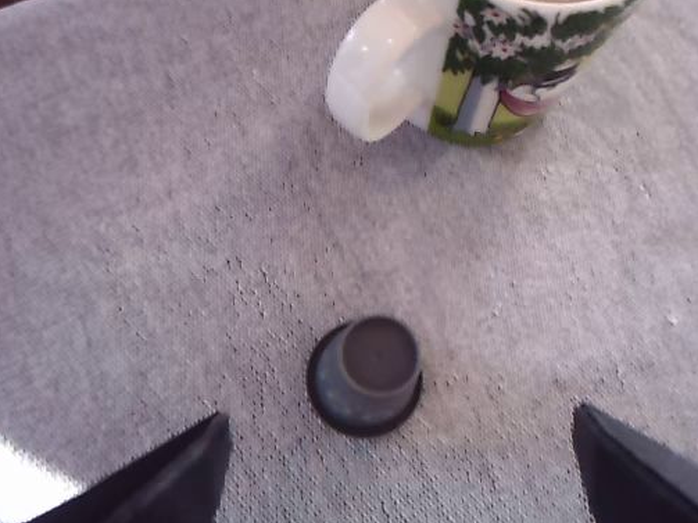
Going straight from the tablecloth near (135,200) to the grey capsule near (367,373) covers 10.5 cm.
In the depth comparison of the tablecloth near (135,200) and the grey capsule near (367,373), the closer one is the grey capsule.
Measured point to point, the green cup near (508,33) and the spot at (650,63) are 11.4 cm apart.
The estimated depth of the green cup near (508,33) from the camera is 16.1 cm.
